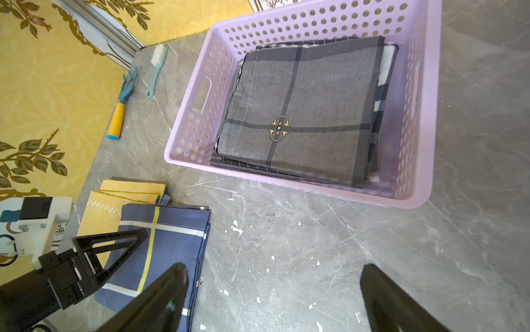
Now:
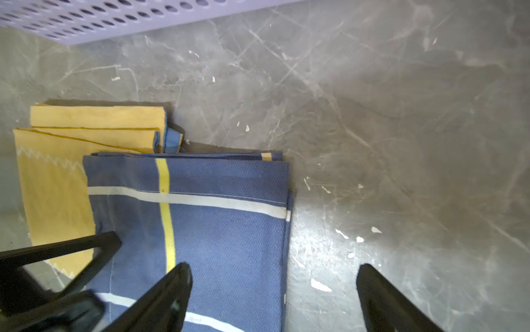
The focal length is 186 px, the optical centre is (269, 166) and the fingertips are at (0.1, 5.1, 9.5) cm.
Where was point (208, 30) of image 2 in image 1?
[300, 194]
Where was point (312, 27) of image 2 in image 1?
[367, 216]
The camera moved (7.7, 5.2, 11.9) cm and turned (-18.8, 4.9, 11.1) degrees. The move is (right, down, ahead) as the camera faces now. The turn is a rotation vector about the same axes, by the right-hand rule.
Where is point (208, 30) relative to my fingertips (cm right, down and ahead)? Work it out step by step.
In image 1: (300, 194)
Lens distortion: small, but non-square pixels can throw off triangulation
Estimated depth ≈ 16.8 cm
Right of the camera ≈ -5.5 cm
Down from the camera ≈ -11.4 cm
Offset = (right, down, depth) - fingertips = (-5.5, -11.4, 16.8) - (0.1, 5.1, 9.5) = (-5.6, -16.5, 7.3) cm
Between the fingers? no
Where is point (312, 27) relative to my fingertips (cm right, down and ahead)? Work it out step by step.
In image 1: (367, 216)
Lens distortion: small, but non-square pixels can throw off triangulation
Estimated depth ≈ 14.1 cm
Right of the camera ≈ 3.3 cm
Down from the camera ≈ -9.8 cm
Offset = (right, down, depth) - fingertips = (3.3, -9.8, 14.1) - (0.1, 5.1, 9.5) = (3.2, -14.9, 4.6) cm
Between the fingers? no
